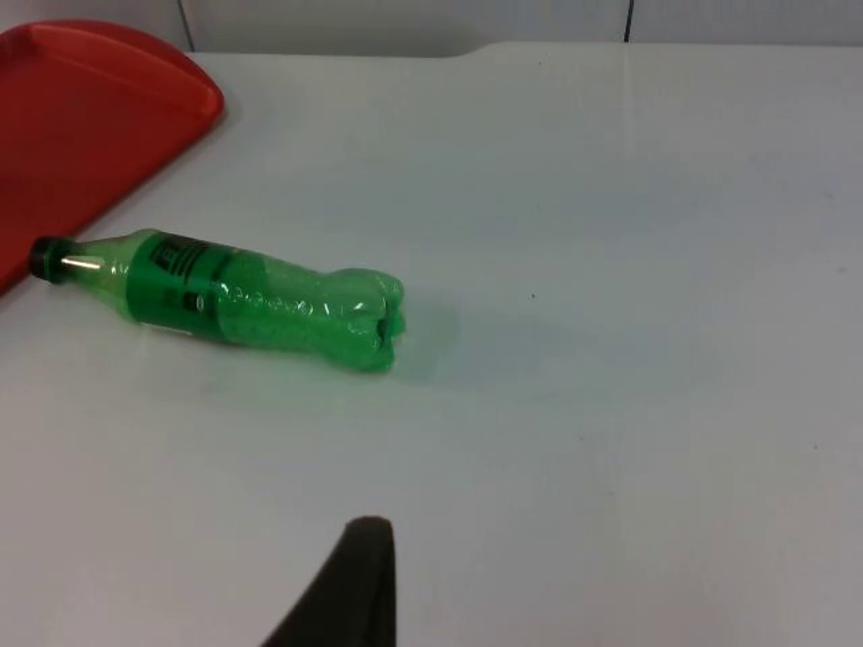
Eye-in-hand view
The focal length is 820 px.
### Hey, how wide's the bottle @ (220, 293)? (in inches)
~2.1 inches

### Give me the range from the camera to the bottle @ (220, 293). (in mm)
~467 millimetres

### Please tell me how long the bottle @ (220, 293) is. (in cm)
~23.6 centimetres

